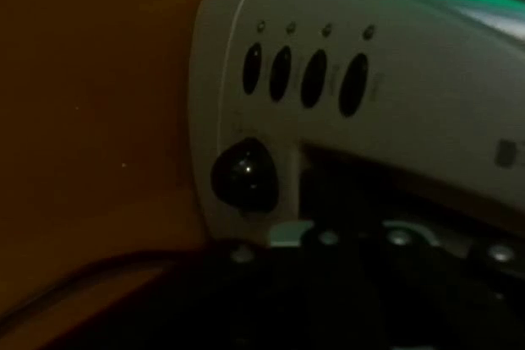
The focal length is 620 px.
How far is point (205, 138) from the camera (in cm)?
23.7
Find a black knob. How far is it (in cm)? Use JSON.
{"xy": [247, 177], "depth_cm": 20.2}
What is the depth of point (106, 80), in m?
0.246
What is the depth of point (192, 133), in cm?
24.8
